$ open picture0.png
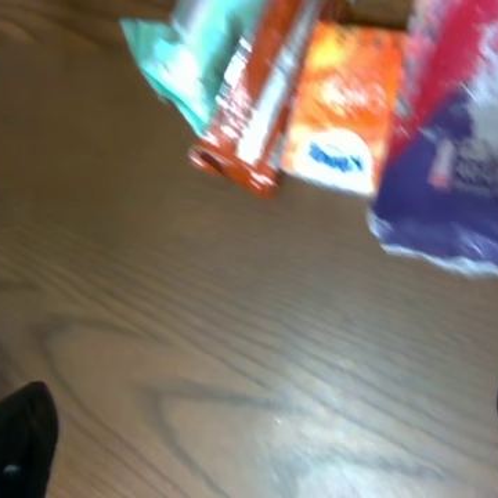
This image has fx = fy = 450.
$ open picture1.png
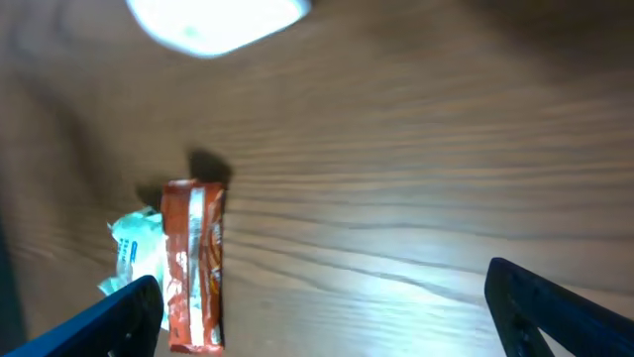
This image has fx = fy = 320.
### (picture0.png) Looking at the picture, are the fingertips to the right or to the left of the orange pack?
left

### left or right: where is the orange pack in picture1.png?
left

